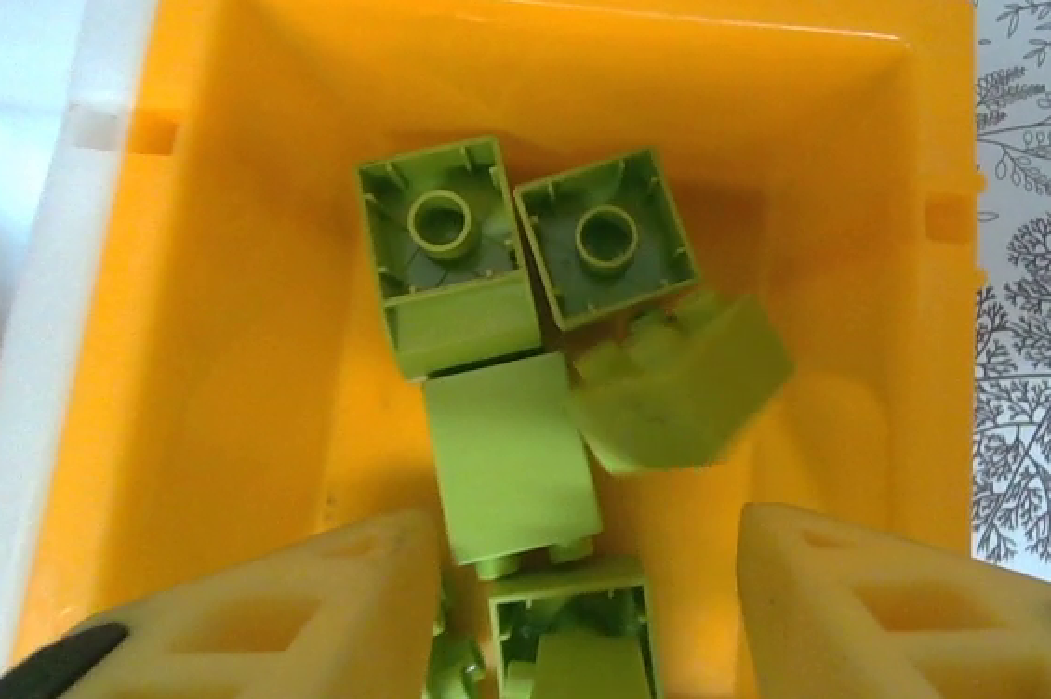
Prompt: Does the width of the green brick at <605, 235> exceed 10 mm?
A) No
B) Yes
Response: B

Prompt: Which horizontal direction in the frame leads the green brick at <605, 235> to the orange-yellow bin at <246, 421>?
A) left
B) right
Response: A

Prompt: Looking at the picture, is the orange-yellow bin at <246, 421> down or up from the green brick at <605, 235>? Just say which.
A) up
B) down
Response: B

